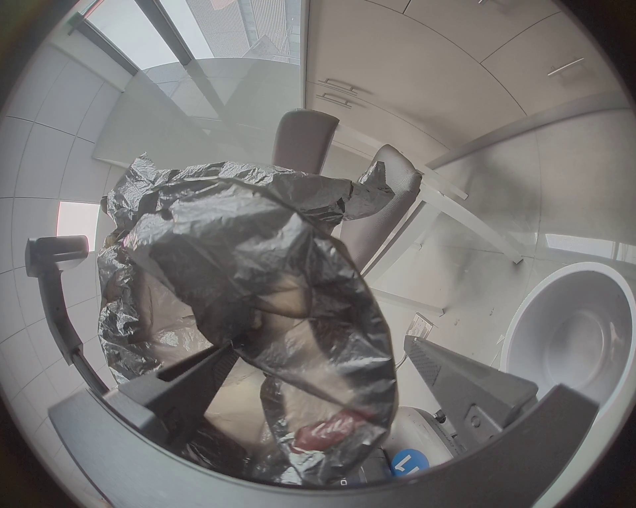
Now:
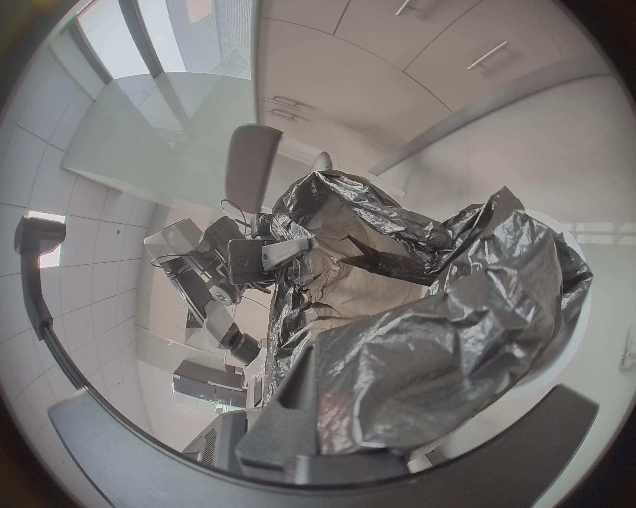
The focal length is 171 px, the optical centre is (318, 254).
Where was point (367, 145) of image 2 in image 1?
[428, 137]
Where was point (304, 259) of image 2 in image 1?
moved
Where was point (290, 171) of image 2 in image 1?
[342, 163]
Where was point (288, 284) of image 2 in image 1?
moved
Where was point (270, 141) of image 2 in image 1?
[325, 128]
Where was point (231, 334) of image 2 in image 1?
hidden
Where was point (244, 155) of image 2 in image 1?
[295, 144]
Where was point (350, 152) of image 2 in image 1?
[407, 143]
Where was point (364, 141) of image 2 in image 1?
[425, 133]
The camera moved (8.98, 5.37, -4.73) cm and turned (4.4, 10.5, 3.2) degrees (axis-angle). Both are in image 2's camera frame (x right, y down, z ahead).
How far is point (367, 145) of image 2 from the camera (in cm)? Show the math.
Same point in image 1: (428, 137)
Lens distortion: too large to triangulate
Estimated depth ≈ 72.0 cm
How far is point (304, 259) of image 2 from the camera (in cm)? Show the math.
Same point in image 1: it moved, so can't triangulate
Estimated depth ≈ 15.6 cm
